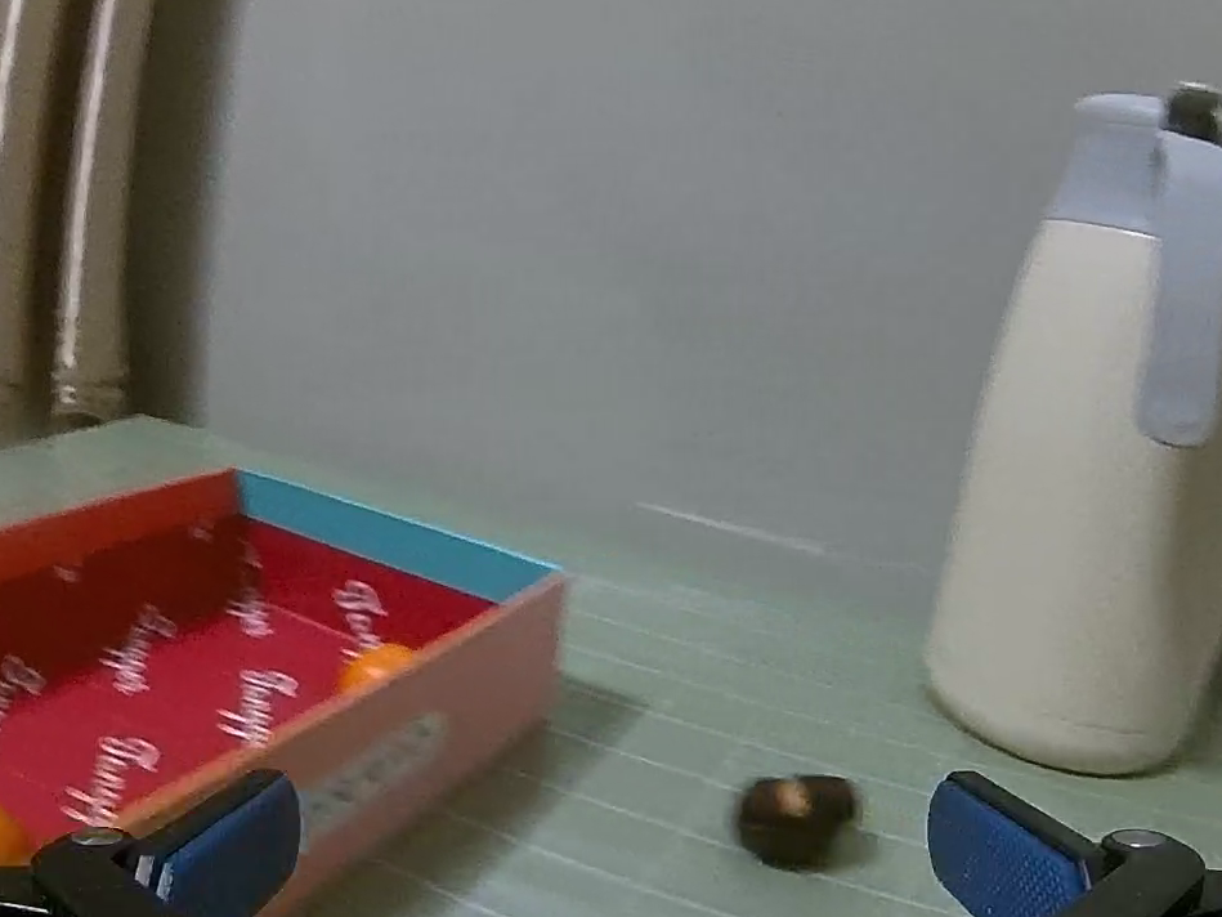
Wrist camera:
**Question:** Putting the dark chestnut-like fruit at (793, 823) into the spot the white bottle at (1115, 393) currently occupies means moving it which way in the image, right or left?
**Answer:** right

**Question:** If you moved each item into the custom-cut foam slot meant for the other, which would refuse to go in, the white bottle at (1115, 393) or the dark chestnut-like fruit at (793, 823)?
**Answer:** the white bottle

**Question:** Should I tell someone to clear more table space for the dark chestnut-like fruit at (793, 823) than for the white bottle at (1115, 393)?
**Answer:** no

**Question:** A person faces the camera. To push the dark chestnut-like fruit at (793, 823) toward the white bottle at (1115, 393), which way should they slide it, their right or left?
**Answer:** left

